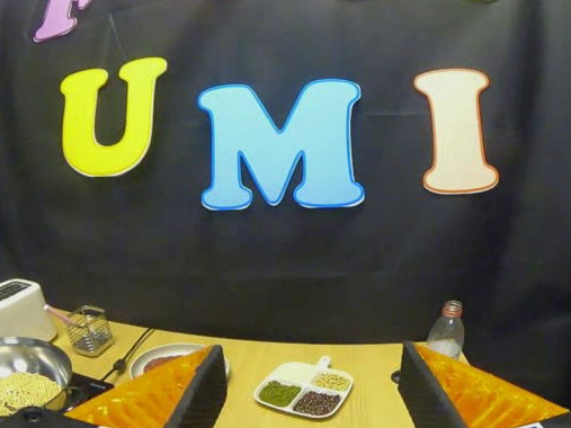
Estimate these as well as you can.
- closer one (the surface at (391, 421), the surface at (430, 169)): the surface at (391, 421)
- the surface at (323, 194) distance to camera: 729mm
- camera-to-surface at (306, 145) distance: 718mm
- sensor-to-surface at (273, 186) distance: 741mm
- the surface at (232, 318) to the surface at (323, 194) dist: 388mm
